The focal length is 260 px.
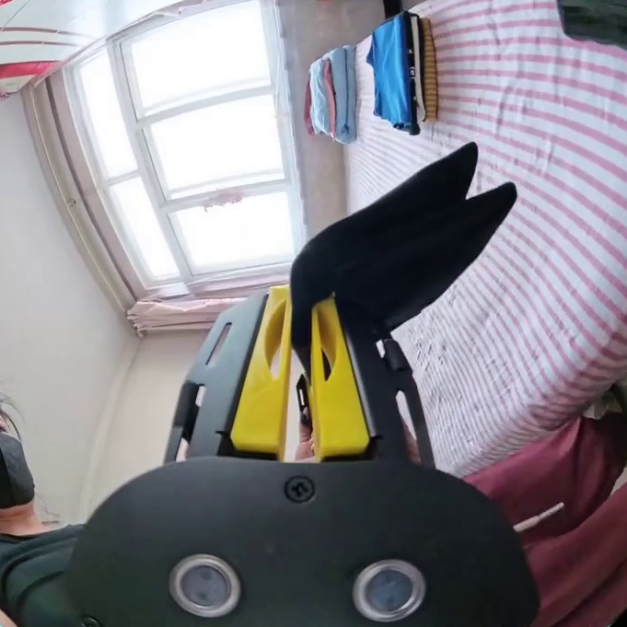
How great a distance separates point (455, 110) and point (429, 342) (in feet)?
3.01

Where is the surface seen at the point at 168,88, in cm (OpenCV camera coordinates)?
(-135.3, -206.5, 157.6)

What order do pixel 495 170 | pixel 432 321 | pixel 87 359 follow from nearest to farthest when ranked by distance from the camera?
pixel 495 170 < pixel 432 321 < pixel 87 359

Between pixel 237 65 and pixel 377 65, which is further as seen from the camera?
pixel 237 65

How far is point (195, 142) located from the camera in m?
2.05

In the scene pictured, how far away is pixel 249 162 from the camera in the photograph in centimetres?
228.3

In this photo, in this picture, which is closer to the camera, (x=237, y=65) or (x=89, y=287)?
(x=237, y=65)

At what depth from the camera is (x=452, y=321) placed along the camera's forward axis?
0.87 metres

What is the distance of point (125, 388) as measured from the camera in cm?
279.0

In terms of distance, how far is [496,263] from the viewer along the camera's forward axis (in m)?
0.58

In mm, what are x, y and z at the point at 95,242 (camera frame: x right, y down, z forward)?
(-2567, -779, 2289)

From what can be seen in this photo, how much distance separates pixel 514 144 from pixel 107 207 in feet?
11.28

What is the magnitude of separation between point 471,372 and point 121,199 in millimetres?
3494

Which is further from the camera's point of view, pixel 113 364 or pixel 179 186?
pixel 113 364

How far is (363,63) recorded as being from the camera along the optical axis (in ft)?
3.15

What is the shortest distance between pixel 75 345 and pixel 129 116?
8.271 ft

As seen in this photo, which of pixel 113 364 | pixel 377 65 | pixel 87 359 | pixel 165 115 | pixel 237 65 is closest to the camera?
pixel 377 65

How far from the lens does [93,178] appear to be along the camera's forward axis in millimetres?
1917

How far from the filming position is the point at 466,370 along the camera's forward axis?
817 mm

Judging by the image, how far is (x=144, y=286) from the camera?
3017mm

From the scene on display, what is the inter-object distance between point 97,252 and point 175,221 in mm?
1108

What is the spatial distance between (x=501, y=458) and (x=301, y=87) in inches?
99.11

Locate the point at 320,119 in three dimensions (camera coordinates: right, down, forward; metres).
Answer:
(0.061, -1.269, 1.399)
